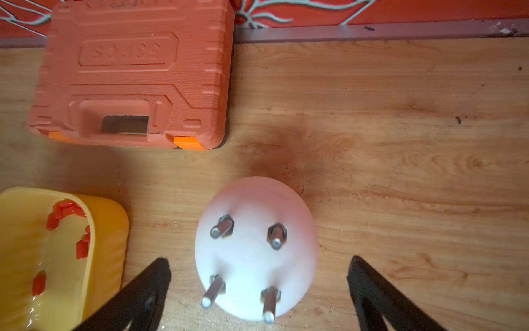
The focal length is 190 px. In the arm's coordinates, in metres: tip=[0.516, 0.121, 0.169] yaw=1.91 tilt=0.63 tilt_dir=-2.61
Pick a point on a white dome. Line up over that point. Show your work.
White dome: pixel (252, 266)
Going straight down, the gripper lands at: (267, 243)
Gap right in the image ≈ -0.012 m
Gap up in the image ≈ -0.016 m
Image right, in the arm's axes = (cos(yaw), sin(yaw)) = (cos(1.91), sin(1.91)) = (-0.333, 0.943)
Image up, in the arm's axes = (-sin(yaw), cos(yaw)) = (-0.943, -0.333)
Move = gap right · image right + gap up · image up = -0.012 · (-0.333, 0.943) + (-0.016) · (-0.943, -0.333) = (0.019, -0.006) m
Target = tip + move = (0.516, 0.121) + (0.019, -0.006) = (0.535, 0.115) m
Length of the move = √(0.019² + (-0.006)²) = 0.01992 m
Lined up already (within 0.02 m)? 0.01992 < 0.02, so yes
